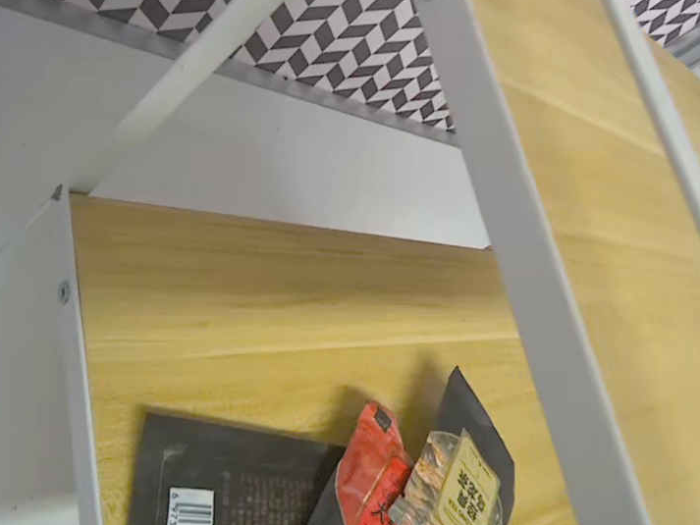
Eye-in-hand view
depth of the spot at (x=530, y=520)
No need to be exact. 373 mm.
depth of the spot at (x=498, y=110)
No need to be exact. 124 mm.
depth of the spot at (x=320, y=177)
No need to be exact. 635 mm.
